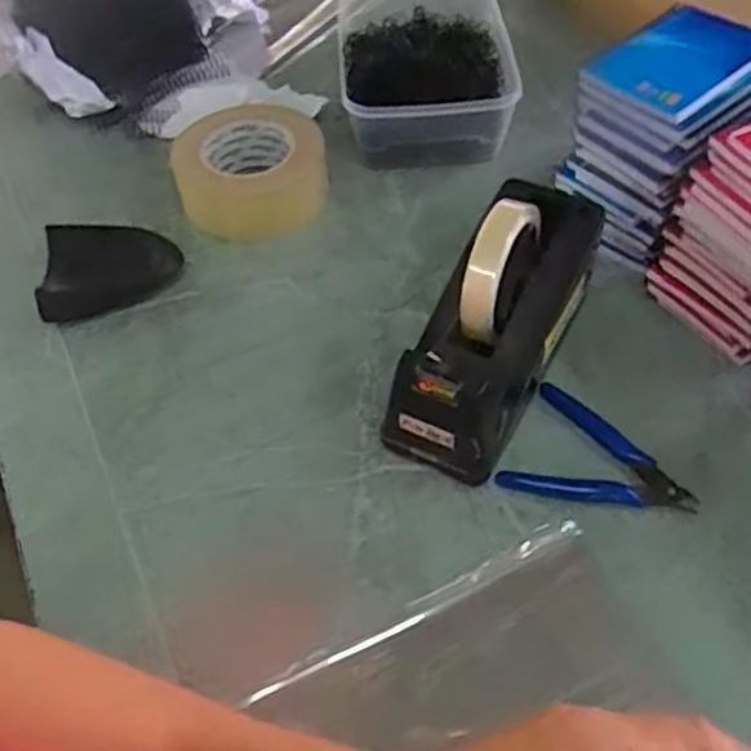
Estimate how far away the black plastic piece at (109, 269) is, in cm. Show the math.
Endpoints: (44, 274), (181, 274)
Physical size ~ 10.9 cm
Size in pixels = 181 - 44 = 137 px
Focal length ~ 780 px
Distance from the camera = focal length * physical size / size in pixels = 780 * 10.9 / 137 = 62.1 cm
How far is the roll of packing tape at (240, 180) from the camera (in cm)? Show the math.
Endpoints: (172, 171), (327, 171)
Physical size ~ 14.0 cm
Size in pixels = 327 - 172 = 155 px
Distance from the camera = focal length * physical size / size in pixels = 780 * 14.0 / 155 = 70.5 cm
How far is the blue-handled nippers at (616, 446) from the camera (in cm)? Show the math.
Endpoints: (494, 477), (697, 504)
Physical size ~ 13.6 cm
Size in pixels = sqrt((697 - 494)**2 + (504 - 477)**2) = 205 px
Distance from the camera = focal length * physical size / size in pixels = 780 * 13.6 / 205 = 51.7 cm
